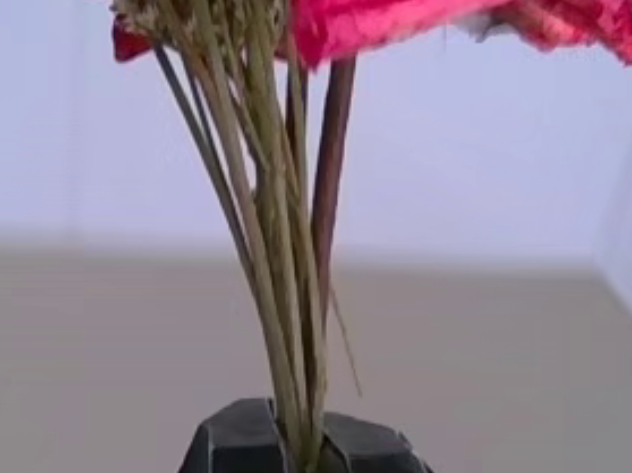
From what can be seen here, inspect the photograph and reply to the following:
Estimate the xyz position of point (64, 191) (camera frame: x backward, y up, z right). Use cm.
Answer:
(-58.6, 3.0, -16.6)

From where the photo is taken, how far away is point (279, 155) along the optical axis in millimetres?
95

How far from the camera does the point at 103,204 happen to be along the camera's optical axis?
59.6 centimetres

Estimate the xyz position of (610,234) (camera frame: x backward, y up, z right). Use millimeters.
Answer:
(-710, 0, 222)

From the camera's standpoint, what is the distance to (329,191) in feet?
0.352

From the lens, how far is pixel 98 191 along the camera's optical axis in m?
0.591

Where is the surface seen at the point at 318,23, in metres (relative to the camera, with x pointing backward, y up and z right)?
(-0.090, 0.020, 0.000)

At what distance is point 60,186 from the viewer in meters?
0.583

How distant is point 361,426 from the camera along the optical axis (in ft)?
0.280

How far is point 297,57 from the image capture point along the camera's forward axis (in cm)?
9.7

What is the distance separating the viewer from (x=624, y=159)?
68.8 centimetres

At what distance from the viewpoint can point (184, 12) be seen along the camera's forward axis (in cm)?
9.9
